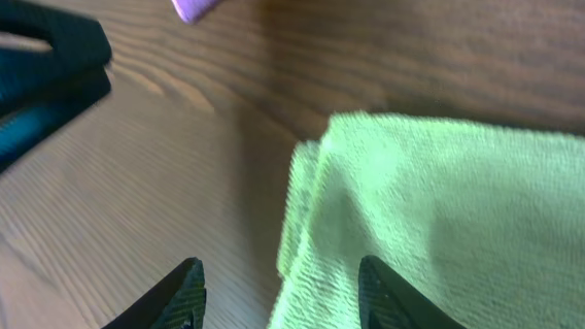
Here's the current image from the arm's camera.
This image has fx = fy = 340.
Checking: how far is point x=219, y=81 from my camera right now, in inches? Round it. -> 9in
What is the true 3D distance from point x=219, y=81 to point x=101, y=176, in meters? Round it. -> 0.13m
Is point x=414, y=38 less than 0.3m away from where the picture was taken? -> yes
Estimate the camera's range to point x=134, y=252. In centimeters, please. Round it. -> 24cm
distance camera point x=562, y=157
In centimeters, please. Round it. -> 14cm
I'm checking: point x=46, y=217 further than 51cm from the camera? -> no
